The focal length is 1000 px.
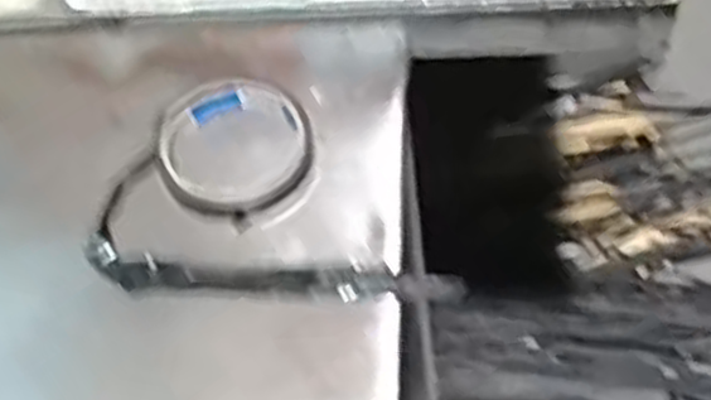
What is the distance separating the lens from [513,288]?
1.339 metres

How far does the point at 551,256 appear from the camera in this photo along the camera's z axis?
1.364 meters

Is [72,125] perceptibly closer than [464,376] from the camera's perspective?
Yes

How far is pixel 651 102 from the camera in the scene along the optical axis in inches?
58.05

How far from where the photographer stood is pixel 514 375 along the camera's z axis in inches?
50.63

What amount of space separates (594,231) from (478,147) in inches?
7.80

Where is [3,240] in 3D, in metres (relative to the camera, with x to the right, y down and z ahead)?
(-0.203, 0.023, 0.590)

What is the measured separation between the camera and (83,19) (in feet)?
2.156

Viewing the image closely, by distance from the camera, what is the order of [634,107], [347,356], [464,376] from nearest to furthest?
[347,356]
[464,376]
[634,107]

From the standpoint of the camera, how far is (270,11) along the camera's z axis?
64.5 cm

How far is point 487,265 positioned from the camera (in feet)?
4.400

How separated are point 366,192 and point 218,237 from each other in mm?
87

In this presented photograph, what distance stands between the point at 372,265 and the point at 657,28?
26.1 cm

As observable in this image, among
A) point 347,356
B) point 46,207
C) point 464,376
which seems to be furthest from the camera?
point 464,376

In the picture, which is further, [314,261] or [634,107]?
[634,107]

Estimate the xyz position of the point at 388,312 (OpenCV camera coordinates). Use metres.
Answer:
(0.018, 0.060, 0.535)

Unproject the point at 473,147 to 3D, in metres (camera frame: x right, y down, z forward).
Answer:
(0.162, -0.073, 1.369)

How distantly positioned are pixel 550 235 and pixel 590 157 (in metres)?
0.142

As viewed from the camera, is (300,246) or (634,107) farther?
(634,107)

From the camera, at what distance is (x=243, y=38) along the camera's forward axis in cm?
64.0

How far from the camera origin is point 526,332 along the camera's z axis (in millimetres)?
1315

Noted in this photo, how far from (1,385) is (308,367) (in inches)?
6.36

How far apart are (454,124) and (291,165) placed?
79.9 cm
